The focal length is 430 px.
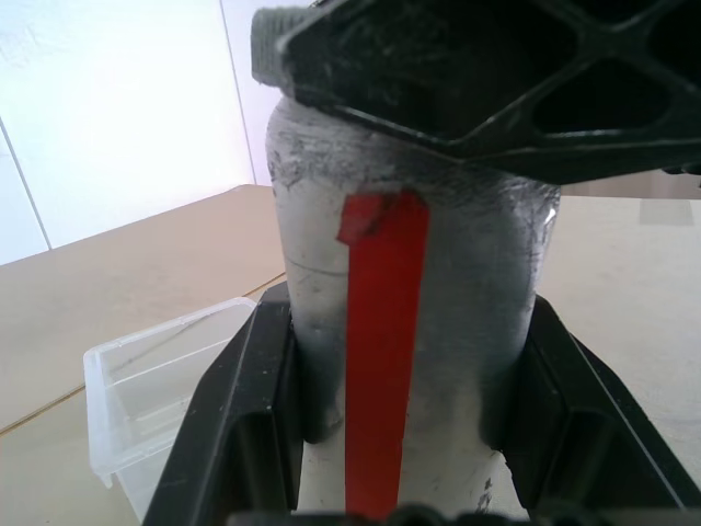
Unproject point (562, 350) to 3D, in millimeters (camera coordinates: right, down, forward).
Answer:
(33, 14, 68)

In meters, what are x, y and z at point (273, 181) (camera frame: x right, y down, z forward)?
(-0.011, -0.012, 0.063)

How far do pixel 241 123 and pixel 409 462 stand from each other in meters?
0.944

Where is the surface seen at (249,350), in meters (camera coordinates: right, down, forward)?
(-0.016, 0.014, 0.068)

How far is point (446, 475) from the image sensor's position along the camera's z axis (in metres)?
0.074

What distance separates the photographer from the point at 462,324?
0.200 ft

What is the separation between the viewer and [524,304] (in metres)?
0.064

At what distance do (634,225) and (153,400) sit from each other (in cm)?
47.2

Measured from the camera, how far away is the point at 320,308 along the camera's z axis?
64 mm

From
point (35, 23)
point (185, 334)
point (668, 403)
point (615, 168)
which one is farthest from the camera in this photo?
point (35, 23)

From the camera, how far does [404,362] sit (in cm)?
6.3

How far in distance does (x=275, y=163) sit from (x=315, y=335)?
0.087 ft

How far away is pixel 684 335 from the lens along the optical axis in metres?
0.262

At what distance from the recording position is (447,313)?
0.197 ft

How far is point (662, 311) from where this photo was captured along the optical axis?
0.290 meters

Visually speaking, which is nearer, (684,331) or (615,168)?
(615,168)

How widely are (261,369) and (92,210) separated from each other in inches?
29.61

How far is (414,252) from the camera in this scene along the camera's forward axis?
0.186 feet

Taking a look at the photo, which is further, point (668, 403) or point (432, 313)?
point (668, 403)

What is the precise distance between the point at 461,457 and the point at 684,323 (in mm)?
279

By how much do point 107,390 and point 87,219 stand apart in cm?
56.7

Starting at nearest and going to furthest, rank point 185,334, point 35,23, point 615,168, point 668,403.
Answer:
point 615,168 < point 668,403 < point 185,334 < point 35,23
